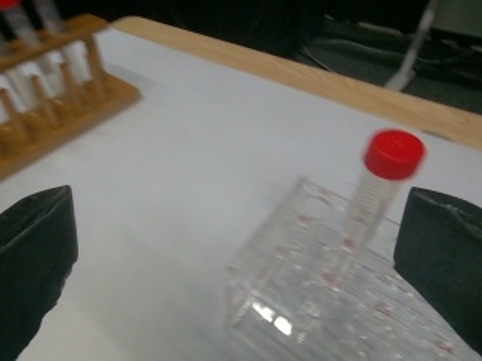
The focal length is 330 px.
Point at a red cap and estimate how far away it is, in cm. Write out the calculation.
Location: (395, 152)
Edges: (387, 178), (403, 130)
Size in pixels = sqrt((403 - 387)^2 + (178 - 130)^2) = 51 px
Physical size: about 2.1 cm
Distance = focal length * physical size / size in pixels = 330 * 2.1 / 51 = 13.6 cm
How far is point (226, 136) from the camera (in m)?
0.34
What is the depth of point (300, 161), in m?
0.31
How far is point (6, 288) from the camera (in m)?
0.06
